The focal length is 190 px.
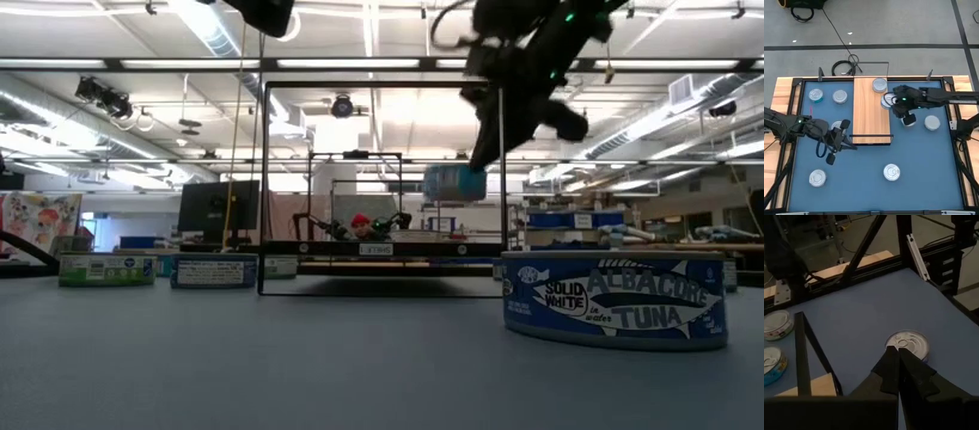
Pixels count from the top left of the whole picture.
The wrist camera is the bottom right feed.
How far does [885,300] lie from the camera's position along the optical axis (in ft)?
1.767

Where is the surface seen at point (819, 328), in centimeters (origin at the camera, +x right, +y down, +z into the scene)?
(-13.1, 1.5, 50.5)

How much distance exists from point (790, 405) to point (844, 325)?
0.461m

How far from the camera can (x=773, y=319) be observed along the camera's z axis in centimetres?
51.9

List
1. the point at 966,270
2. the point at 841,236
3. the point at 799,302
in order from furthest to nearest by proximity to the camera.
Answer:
the point at 841,236, the point at 966,270, the point at 799,302

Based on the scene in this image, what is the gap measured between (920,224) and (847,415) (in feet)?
12.481

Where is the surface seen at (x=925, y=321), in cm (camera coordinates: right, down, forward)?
(12.7, -0.2, 44.6)

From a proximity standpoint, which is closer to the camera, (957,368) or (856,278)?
(957,368)

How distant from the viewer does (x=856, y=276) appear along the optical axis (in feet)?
2.086

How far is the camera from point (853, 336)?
0.458m

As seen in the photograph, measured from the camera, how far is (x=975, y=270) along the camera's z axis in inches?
79.80

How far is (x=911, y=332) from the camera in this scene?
39.1cm

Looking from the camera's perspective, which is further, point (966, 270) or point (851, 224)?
point (851, 224)

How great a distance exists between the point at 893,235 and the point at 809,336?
3.311m

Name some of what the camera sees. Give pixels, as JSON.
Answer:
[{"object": "silver-topped tin", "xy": [907, 344]}]

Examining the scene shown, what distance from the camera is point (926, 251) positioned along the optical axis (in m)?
0.665

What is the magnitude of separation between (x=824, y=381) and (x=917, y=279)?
40.9cm

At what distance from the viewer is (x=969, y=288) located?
5.986 ft
